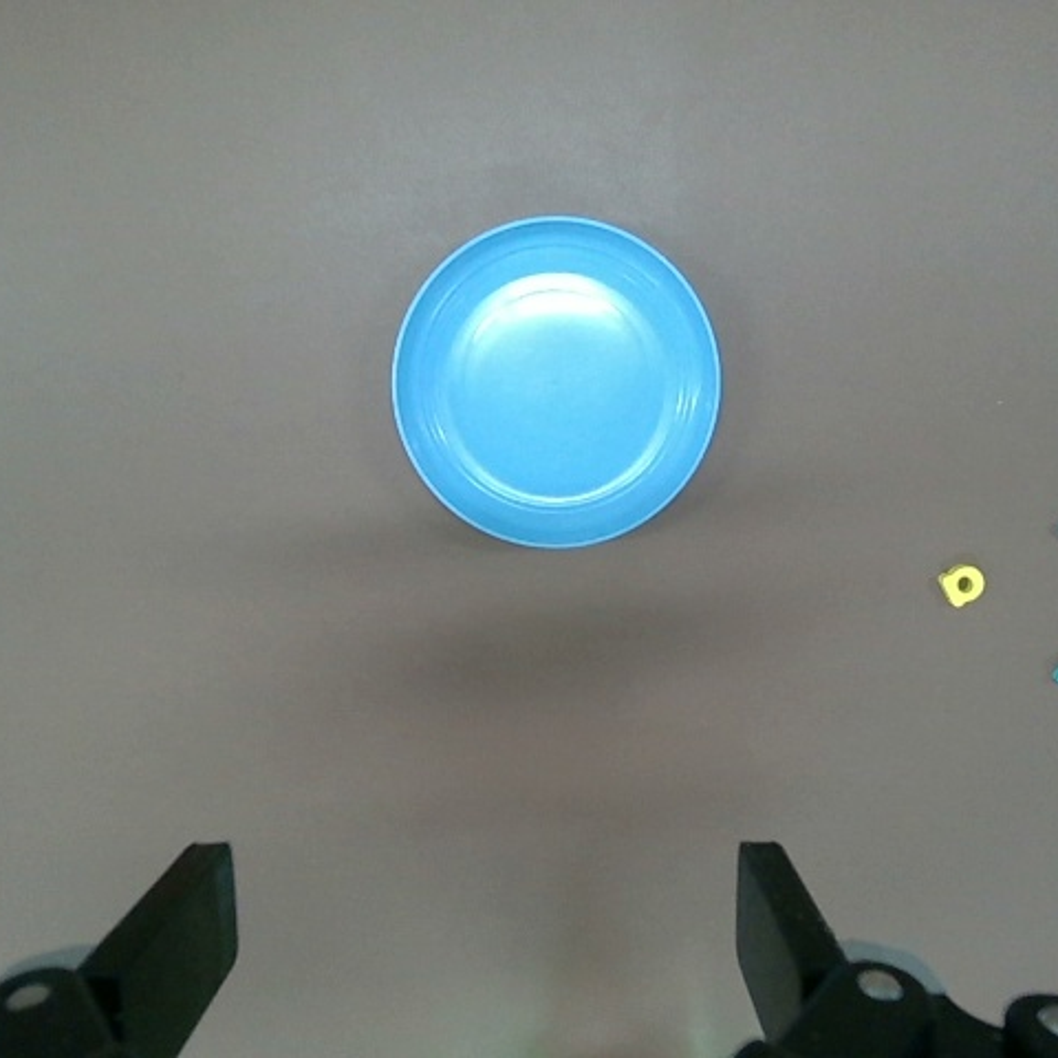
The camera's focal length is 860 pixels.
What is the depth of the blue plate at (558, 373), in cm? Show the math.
Actual size ≈ 19.8 cm
Edges: (439, 499), (671, 267)
Apparent size = √((671 − 439)² + (499 − 267)²) = 328 px
Distance from the camera = focal length × actual size / apparent size = 860 × 19.8 / 328 = 51.9 cm
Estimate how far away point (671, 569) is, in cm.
56.6
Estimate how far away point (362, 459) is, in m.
0.55
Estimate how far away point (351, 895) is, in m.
0.62
